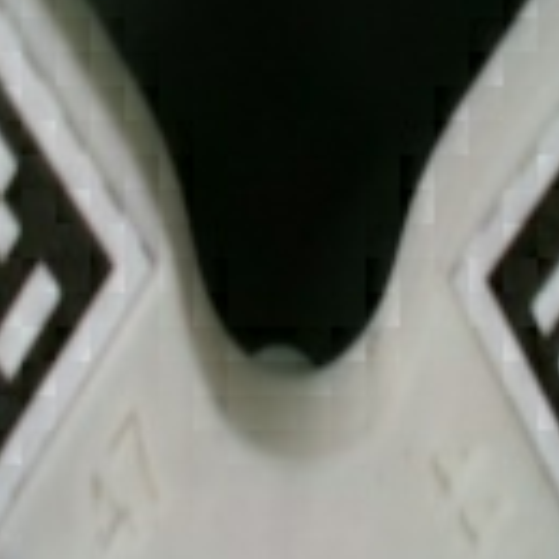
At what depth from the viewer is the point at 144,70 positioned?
0.104 meters

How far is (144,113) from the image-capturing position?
0.243 ft

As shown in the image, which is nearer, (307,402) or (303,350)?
(307,402)

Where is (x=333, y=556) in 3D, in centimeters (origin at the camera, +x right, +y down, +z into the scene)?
(0.6, 1.7, 7.3)

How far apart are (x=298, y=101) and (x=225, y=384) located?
0.039 meters

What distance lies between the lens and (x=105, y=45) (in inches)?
2.84

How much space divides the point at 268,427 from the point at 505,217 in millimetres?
28

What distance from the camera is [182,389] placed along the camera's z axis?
0.227 ft

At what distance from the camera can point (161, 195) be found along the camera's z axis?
2.71 inches

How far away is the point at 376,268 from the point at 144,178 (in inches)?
2.10

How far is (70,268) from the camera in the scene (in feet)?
0.219

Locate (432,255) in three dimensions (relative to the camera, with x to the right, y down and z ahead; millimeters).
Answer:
(15, -1, 67)

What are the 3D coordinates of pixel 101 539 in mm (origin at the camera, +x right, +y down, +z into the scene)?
(-19, 15, 72)

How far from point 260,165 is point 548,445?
0.170 feet

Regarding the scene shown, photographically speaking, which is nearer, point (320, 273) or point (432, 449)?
point (432, 449)

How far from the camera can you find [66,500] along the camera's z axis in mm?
71

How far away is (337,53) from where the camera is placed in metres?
0.104

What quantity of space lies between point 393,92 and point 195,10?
31 mm

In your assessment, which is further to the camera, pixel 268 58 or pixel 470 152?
pixel 268 58

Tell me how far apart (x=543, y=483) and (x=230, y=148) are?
0.055 metres

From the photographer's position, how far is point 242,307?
11.1 centimetres
